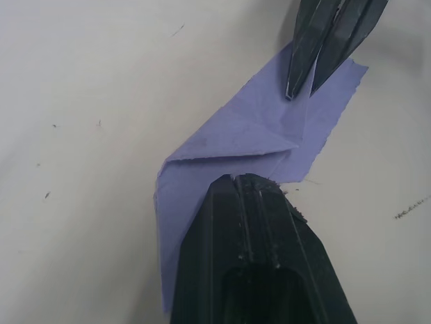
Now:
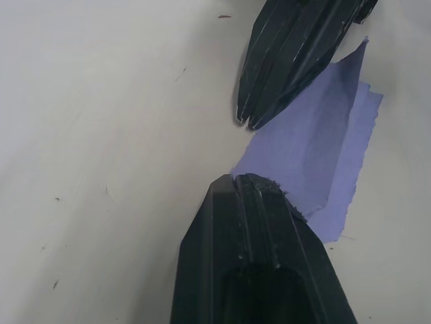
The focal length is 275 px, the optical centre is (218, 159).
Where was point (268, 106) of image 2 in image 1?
moved
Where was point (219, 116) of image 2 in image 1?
[211, 76]
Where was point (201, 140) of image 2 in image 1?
[193, 96]
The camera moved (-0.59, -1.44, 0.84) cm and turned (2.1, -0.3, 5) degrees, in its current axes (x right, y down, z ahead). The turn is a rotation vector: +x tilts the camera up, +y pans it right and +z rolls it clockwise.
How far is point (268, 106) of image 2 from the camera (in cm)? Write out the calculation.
In image 1: it moved, so can't triangulate
Depth by eye ≈ 10.4 cm
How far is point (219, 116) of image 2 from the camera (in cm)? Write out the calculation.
In image 1: (211, 76)
Lens distortion: small
With the camera's turn undone = (211, 76) rotated by (-2.1, 0.3, -5) degrees = (206, 88)
Parallax in y = 88 − 116 = -28 px
Pixels from centre = 88 − 159 = -71 px
Depth = (focal length × move down − pixels from centre × move ahead) / parallax = (275 × (-1.44) − (-71) × 0.84) / (-28) = (-396 − (-59.64)) / (-28) = -336.36 / (-28) = 12.0 cm
